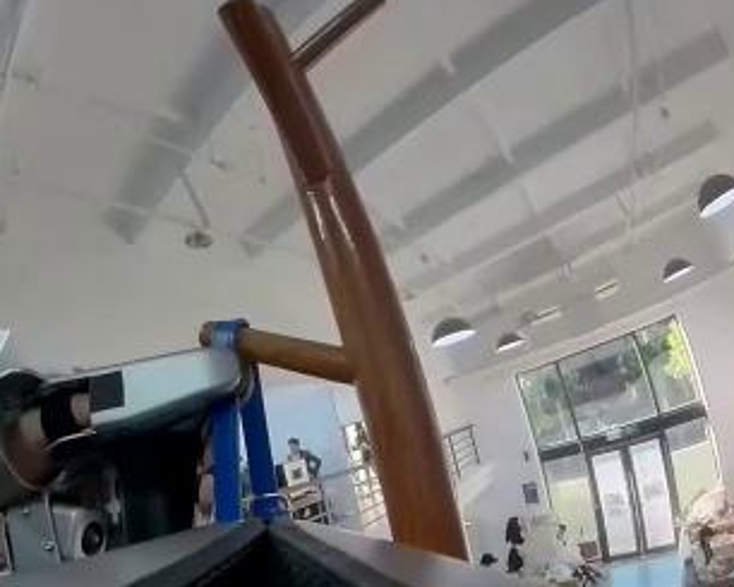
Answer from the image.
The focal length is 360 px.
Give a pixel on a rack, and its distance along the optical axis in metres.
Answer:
(353,298), 0.17 m
